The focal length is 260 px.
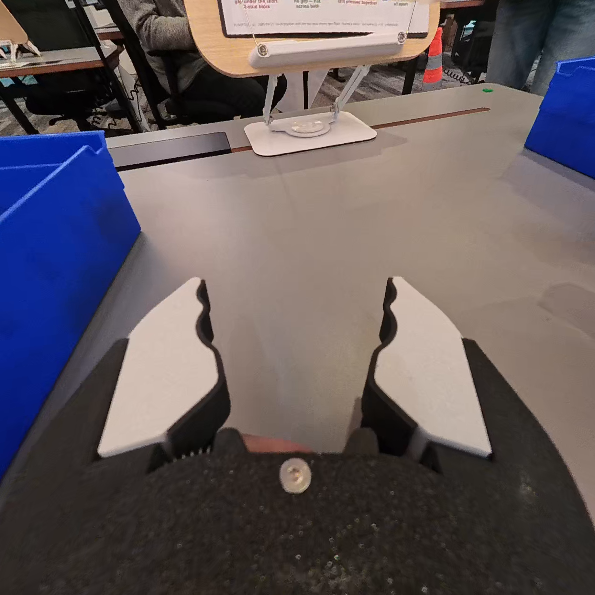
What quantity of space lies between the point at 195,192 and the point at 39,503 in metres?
0.38

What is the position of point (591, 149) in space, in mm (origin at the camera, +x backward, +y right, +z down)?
(-330, 378, -191)

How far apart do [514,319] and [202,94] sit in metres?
1.70

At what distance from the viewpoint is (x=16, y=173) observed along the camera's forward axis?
0.865ft

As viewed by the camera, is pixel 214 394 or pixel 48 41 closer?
pixel 214 394

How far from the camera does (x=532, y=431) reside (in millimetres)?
60

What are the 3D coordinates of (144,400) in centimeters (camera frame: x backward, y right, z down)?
(-6.7, -3.9, 2.6)

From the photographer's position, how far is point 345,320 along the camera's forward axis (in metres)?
0.22

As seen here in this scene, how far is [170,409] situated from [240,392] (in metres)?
0.13

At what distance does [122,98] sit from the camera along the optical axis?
5.888 feet

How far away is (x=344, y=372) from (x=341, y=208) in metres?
0.22

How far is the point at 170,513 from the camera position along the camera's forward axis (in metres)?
0.04

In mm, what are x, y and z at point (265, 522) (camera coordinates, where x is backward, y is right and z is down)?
(-44, -5, 37)

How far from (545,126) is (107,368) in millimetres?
575

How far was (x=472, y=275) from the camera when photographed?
243mm

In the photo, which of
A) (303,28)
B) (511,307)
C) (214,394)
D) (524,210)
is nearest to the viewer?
(214,394)

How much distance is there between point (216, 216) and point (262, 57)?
199 mm

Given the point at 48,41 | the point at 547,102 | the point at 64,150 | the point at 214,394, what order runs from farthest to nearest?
the point at 48,41 → the point at 547,102 → the point at 64,150 → the point at 214,394

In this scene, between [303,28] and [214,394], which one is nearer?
[214,394]

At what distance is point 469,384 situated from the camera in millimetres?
71

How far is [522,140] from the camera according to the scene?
42.6 cm

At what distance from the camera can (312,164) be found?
1.341 feet

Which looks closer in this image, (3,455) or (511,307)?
(3,455)
